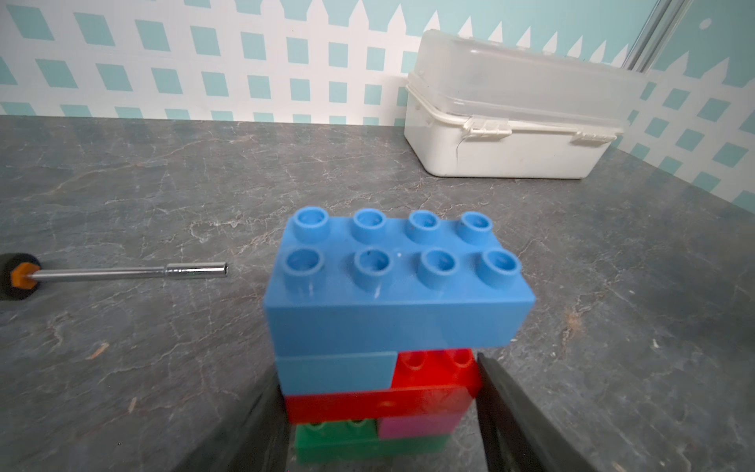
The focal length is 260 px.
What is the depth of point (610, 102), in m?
0.309
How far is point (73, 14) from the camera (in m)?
0.314
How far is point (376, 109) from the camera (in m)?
0.472
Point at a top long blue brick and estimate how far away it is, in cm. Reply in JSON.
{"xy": [378, 282], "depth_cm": 6.1}
